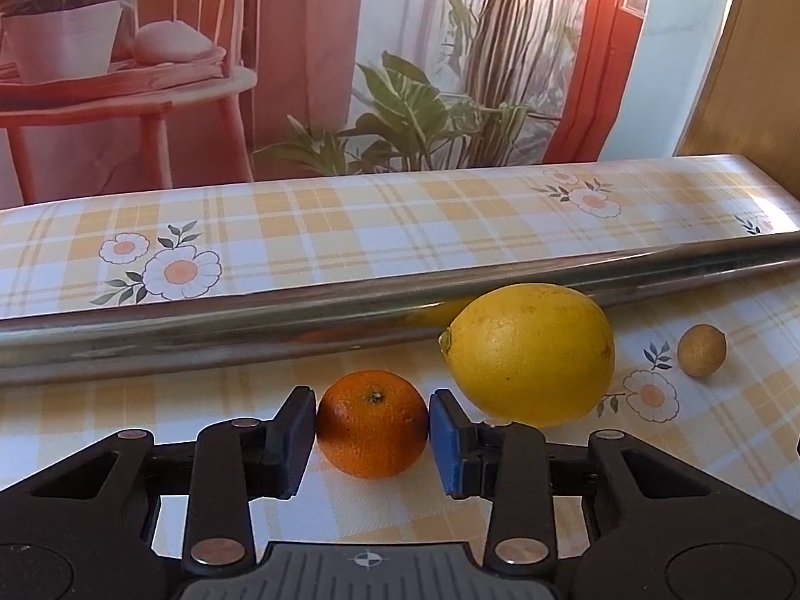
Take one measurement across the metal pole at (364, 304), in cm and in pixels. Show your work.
Actual size ≈ 2.5 cm
Edges: (362, 279), (369, 343)
Apparent size = √((369 − 362)² + (343 − 279)²) = 64 px
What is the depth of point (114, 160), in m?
0.551
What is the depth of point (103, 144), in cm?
53.5
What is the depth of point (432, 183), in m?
0.331
